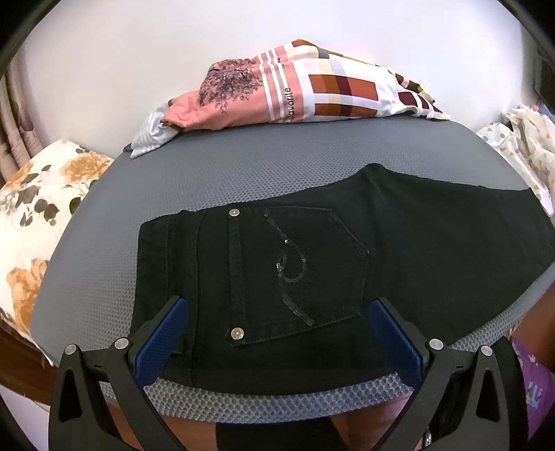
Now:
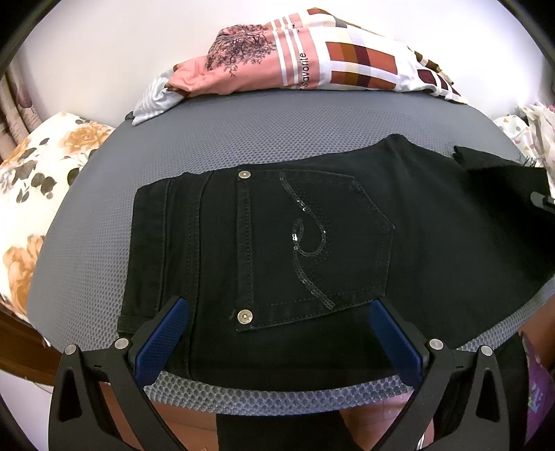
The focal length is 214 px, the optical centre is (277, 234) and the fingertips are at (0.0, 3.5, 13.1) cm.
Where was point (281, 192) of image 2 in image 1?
[266, 227]
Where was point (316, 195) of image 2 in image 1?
[298, 228]
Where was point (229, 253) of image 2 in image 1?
[224, 281]
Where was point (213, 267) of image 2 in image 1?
[210, 293]
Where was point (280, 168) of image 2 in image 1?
[265, 205]
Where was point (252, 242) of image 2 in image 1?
[242, 271]
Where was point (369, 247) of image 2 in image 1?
[346, 272]
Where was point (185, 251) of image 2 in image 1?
[186, 280]
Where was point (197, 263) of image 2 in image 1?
[196, 290]
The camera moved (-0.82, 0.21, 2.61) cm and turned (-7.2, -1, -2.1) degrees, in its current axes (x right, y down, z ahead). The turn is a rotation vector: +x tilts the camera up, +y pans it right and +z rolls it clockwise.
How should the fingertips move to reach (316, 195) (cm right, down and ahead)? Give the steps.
Match in image 1: (298, 228)
Lens distortion: too large to triangulate
Depth by eye: about 16.7 cm
Right of the camera = (x - centre x) * depth / focal length = (316 - 277) * 16.7 / 214 = 3.0 cm
Down from the camera = (y - centre y) * depth / focal length = (195 - 234) * 16.7 / 214 = -3.0 cm
Offset = (right, down, depth) - fingertips = (3.0, -3.0, 16.7) - (0.0, 3.5, 13.1) = (3.0, -6.5, 3.6) cm
Would closing now pinch that exact spot? no
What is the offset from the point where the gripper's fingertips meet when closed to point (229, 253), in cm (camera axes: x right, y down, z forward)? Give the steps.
Match in image 1: (224, 281)
Lens distortion: small
With the camera's turn undone = (224, 281) rotated by (7.2, 1, 2.1) degrees = (228, 251)
Parallax in y = 251 - 253 = -2 px, too small to triangulate
Depth by eye: about 14.5 cm
Right of the camera = (x - centre x) * depth / focal length = (229 - 277) * 14.5 / 214 = -3.3 cm
Down from the camera = (y - centre y) * depth / focal length = (253 - 234) * 14.5 / 214 = 1.3 cm
Offset = (right, down, depth) - fingertips = (-3.3, 1.3, 14.5) - (0.0, 3.5, 13.1) = (-3.3, -2.2, 1.4) cm
Would closing now pinch that exact spot? no
